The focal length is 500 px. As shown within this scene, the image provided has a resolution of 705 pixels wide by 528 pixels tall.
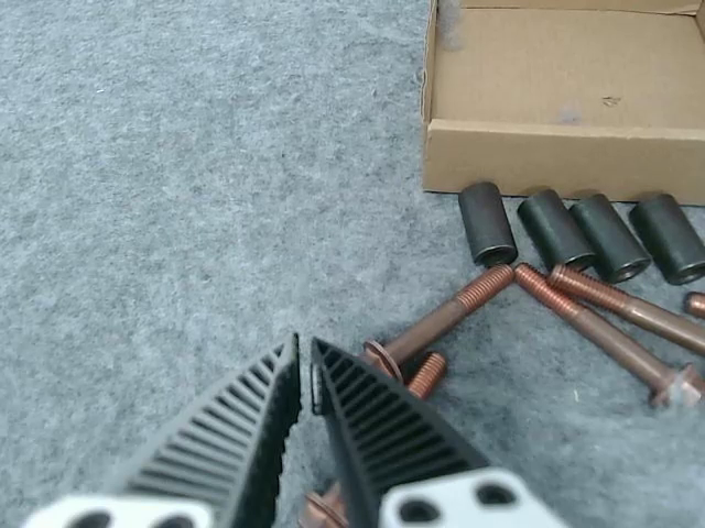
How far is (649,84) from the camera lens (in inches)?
9.28

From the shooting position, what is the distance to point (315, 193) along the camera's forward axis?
0.218 m

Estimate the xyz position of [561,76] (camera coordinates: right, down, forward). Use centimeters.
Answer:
(10.2, -9.3, 24.3)

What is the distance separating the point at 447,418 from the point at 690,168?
128 mm

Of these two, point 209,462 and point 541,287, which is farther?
point 541,287

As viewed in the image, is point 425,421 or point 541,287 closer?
point 425,421

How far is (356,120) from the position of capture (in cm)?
24.0

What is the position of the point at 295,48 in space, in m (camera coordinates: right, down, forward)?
(-0.030, -0.119, 0.270)

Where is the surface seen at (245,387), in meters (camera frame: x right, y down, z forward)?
(-0.022, 0.025, 0.103)

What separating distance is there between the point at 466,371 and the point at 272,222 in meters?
0.100

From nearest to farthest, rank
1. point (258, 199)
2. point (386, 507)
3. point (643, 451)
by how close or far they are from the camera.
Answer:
point (386, 507) → point (643, 451) → point (258, 199)

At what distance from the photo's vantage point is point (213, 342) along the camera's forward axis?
0.188m

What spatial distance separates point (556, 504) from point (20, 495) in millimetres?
174

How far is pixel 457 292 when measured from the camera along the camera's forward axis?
0.184 meters

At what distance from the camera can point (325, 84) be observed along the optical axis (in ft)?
0.835

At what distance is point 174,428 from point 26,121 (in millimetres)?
241

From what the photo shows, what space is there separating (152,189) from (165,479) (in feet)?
0.572

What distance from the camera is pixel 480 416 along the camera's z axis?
163mm

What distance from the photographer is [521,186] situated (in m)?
0.202

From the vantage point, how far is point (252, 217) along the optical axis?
0.705 feet

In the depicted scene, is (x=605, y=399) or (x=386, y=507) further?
(x=605, y=399)

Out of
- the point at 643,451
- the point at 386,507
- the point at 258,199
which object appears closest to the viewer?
the point at 386,507

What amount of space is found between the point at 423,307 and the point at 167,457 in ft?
0.389
